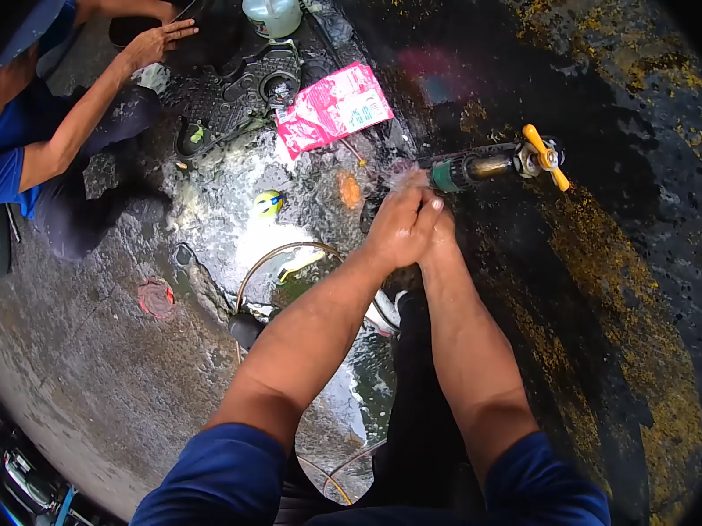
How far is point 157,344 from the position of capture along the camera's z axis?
0.88 metres

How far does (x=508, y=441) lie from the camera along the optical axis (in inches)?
7.72

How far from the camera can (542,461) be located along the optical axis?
0.16 metres

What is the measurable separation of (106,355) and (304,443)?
1.11m

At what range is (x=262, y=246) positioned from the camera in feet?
2.70

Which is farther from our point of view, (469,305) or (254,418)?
(469,305)

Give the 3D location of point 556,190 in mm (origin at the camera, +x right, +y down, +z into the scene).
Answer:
(288, -105, 288)

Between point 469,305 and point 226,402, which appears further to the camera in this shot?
point 469,305

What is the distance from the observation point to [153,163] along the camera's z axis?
0.69 m

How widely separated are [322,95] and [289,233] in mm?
427

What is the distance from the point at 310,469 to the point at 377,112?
1.74 metres

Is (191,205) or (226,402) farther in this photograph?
(191,205)

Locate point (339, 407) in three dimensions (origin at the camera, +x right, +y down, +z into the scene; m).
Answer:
(-0.050, 0.625, 1.049)

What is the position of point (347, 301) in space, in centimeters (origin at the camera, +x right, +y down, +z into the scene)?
(-0.4, 4.4, 31.0)

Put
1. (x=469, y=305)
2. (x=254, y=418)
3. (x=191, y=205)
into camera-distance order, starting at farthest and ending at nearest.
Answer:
(x=191, y=205) > (x=469, y=305) > (x=254, y=418)

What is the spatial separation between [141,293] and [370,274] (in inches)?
37.76

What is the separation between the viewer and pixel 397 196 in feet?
1.16

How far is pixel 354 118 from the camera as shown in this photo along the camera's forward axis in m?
0.66

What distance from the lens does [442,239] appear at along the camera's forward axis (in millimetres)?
368

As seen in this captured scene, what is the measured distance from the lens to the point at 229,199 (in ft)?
2.50

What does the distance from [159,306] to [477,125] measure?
3.674 ft

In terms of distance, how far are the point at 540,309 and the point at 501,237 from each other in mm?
174

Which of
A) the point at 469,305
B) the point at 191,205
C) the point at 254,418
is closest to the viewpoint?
the point at 254,418
